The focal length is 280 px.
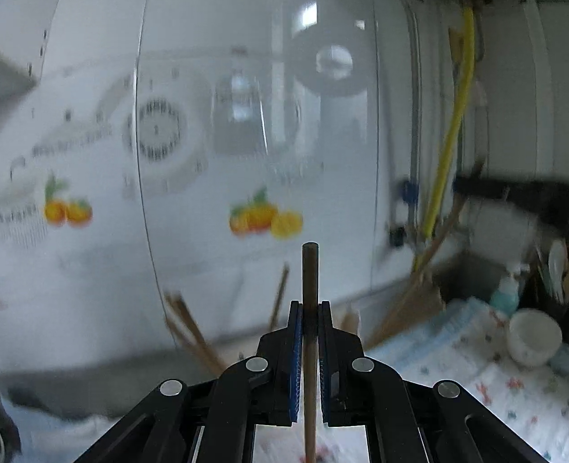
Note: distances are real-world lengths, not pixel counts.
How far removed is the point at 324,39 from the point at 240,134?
0.180 metres

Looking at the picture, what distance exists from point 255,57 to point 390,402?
0.343 metres

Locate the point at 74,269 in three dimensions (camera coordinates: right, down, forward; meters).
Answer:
(-0.246, 0.041, 0.253)

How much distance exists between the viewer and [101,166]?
0.802 feet

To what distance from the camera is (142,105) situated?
248 mm

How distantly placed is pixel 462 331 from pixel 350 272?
28.4cm

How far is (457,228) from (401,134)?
8.38 inches

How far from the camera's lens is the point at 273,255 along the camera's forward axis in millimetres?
365

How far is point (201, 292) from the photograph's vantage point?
1.091 ft

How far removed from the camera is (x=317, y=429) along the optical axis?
0.309 metres

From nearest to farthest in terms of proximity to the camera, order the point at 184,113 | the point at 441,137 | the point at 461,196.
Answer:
the point at 461,196
the point at 184,113
the point at 441,137

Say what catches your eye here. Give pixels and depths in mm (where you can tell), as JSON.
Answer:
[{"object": "tiled wall", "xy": [264, 83], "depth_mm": 298}, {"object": "patterned cloth", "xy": [512, 399], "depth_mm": 269}, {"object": "dark brown chopstick", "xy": [310, 354]}]

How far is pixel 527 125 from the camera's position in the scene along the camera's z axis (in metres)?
0.378

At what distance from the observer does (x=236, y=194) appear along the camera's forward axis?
0.322m

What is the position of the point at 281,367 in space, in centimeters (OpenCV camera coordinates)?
(-0.2, 4.2, 7.9)

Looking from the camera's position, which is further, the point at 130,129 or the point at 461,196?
the point at 130,129

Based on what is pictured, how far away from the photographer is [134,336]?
304 millimetres

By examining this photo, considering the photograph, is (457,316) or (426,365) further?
(457,316)
